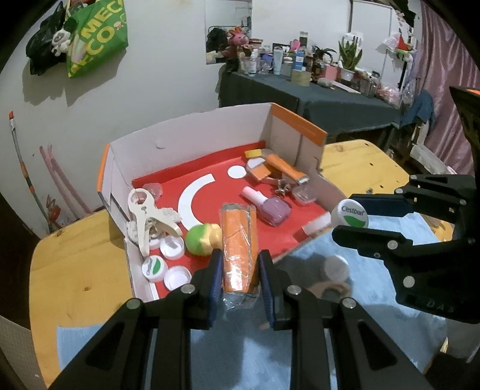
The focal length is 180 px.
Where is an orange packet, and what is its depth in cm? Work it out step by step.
Pixel: (240, 240)
Opposite edges: (223, 249), (258, 247)
Apparent span = sqrt((258 - 223)^2 + (249 - 247)^2) = 35 px
Real span ≈ 2.3 cm
Distance from the camera = focal length * real span / apparent span = 180 * 2.3 / 35 = 11.8 cm
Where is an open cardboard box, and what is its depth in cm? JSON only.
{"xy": [192, 132], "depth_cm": 26.0}
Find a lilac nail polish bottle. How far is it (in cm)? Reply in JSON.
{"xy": [270, 207], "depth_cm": 24.3}
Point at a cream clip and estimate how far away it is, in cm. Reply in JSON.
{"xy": [147, 216], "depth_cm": 19.9}
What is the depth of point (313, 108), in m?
0.541
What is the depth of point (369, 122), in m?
0.770
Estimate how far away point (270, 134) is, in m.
0.328
